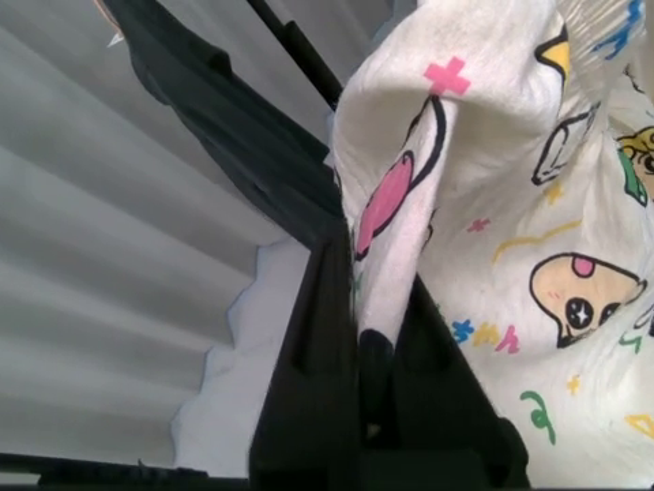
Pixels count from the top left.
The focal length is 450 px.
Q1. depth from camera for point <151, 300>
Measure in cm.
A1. 132 centimetres.

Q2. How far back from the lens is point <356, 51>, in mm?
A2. 1681 millimetres.

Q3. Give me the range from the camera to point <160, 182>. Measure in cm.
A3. 127 centimetres.

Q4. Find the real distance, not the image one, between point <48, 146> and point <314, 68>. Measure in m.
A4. 0.71 metres.

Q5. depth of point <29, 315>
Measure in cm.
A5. 107 centimetres.

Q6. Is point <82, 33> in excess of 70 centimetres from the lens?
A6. Yes.

